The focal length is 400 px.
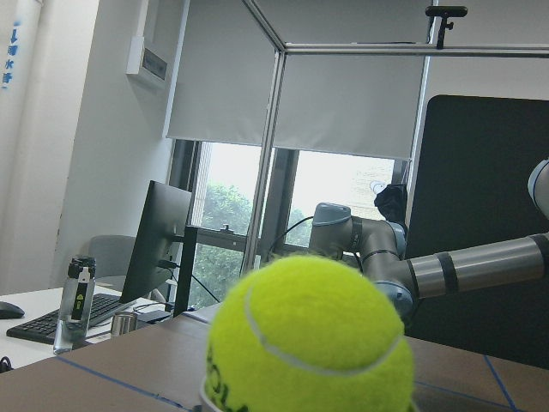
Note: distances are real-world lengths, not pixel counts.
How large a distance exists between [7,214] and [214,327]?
2591mm

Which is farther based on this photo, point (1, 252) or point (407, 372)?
point (1, 252)

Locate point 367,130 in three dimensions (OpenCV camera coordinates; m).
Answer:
(0.581, -0.490, 2.505)

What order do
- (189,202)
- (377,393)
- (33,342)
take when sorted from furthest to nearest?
(189,202) > (33,342) > (377,393)

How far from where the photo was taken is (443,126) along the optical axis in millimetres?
2220

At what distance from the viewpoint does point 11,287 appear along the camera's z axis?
7.343 feet

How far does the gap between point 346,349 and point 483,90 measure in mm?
2547

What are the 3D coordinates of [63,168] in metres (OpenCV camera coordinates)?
(-1.166, -0.218, 2.202)

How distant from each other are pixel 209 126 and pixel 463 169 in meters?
1.694

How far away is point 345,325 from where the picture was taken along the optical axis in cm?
15.0

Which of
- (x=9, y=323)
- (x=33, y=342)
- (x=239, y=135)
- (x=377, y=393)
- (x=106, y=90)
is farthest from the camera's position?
(x=239, y=135)

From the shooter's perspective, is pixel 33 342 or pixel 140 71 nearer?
pixel 33 342

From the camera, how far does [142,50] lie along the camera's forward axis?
2510 mm

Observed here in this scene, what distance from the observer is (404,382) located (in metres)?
0.154

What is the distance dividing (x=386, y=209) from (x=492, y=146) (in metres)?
0.657

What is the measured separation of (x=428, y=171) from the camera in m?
2.207

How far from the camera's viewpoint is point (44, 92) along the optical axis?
7.437ft

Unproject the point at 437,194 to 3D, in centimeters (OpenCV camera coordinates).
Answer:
(88.4, -7.5, 217.5)

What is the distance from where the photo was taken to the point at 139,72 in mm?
2522

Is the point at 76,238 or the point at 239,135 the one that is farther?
the point at 239,135

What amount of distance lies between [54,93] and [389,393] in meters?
2.566

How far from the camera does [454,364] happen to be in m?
1.031

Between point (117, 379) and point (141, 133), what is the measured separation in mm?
2300
